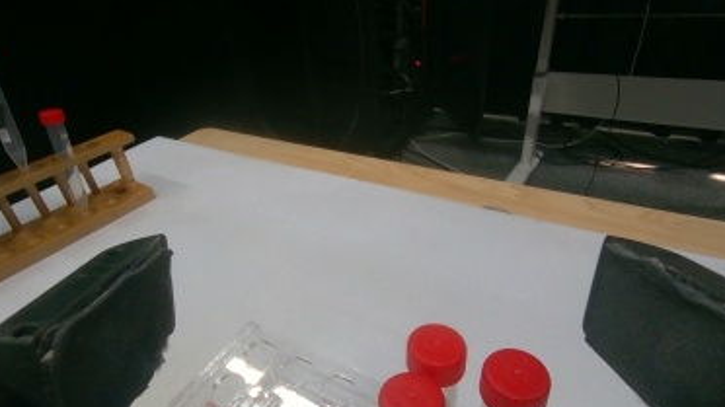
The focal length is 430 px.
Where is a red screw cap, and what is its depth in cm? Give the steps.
Position in the image: (437, 347)
Opposite edges: (408, 355), (466, 355)
Size in the image = 466 - 408 = 58 px
Real size ≈ 1.9 cm
Distance from the camera = focal length × real size / size in the image = 430 × 1.9 / 58 = 14.1 cm
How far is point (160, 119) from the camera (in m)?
1.478
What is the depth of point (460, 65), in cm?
174.5
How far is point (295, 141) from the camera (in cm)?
185.5
